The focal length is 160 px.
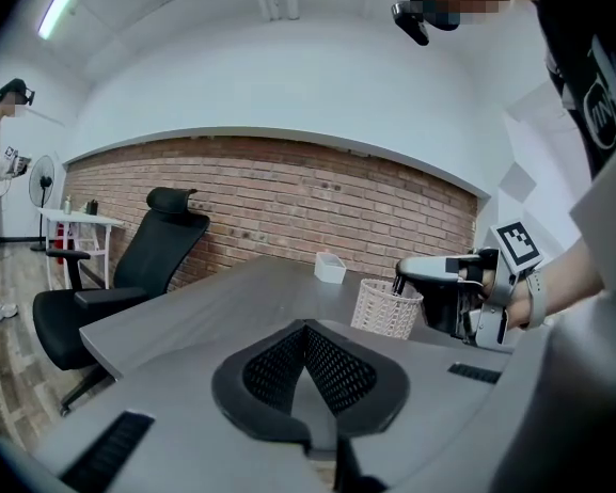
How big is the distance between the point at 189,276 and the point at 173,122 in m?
1.068

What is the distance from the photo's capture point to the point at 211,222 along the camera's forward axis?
886mm

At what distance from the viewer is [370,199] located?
2.870 feet

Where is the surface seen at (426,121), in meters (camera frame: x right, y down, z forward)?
(0.735, -0.755, 0.695)

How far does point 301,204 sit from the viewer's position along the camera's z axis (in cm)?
87.9

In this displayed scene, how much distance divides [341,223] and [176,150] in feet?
4.164

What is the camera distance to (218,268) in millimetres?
903

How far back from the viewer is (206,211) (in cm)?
88.2

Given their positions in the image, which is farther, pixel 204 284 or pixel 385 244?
pixel 385 244

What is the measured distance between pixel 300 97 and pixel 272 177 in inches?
19.65

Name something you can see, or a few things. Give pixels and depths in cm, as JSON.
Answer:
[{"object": "pen holder", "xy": [384, 309], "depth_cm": 18.3}]

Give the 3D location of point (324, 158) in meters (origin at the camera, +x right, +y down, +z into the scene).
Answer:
(0.096, -0.512, 0.859)

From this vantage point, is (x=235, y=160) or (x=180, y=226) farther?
(x=235, y=160)

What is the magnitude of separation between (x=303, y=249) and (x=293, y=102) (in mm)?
837

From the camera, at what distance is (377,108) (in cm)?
69.8

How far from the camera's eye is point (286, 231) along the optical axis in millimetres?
889

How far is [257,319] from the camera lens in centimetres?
26.0
